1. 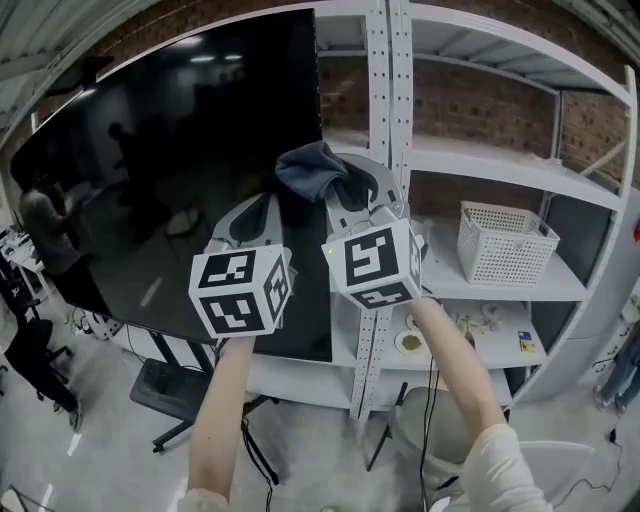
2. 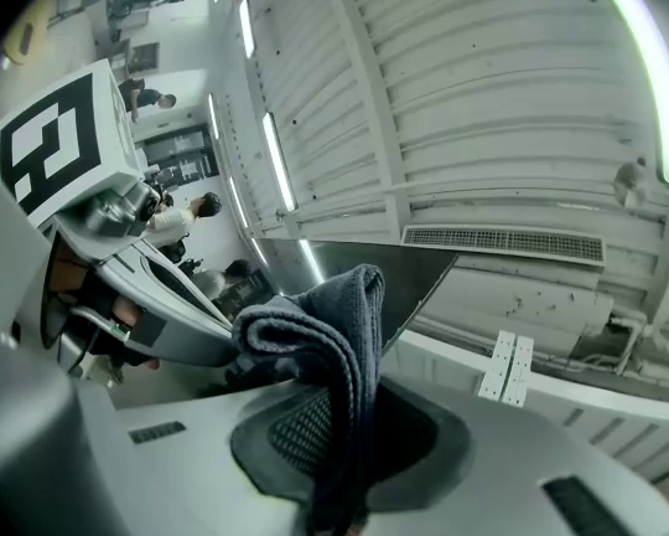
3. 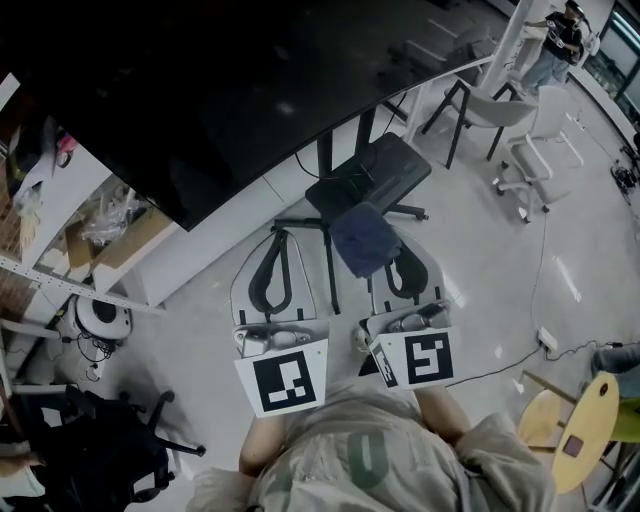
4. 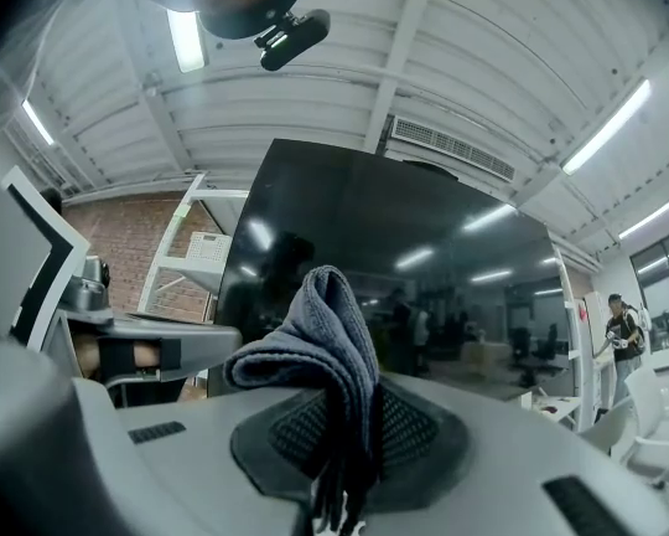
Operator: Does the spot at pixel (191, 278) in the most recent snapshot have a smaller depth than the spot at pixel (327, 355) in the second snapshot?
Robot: No.
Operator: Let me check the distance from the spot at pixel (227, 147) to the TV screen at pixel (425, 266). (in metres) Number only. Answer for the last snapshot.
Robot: 2.19
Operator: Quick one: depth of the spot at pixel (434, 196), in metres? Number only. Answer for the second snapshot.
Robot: 1.24
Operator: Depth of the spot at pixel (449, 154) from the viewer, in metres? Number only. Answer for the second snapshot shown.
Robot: 1.04
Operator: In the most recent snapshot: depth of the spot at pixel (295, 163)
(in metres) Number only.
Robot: 0.48
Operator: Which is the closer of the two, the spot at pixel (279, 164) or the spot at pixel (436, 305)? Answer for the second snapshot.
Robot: spot at pixel (436, 305)
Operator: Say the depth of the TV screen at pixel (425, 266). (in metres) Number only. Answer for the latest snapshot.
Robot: 0.43
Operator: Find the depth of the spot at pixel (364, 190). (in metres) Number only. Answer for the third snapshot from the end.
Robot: 1.74
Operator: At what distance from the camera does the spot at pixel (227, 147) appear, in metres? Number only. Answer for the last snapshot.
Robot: 1.65
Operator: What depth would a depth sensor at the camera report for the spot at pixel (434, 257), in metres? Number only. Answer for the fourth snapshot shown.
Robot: 0.44
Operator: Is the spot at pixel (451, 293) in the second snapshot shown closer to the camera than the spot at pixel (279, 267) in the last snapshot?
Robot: No.
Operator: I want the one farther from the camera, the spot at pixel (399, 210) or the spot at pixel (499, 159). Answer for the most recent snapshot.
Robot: spot at pixel (499, 159)
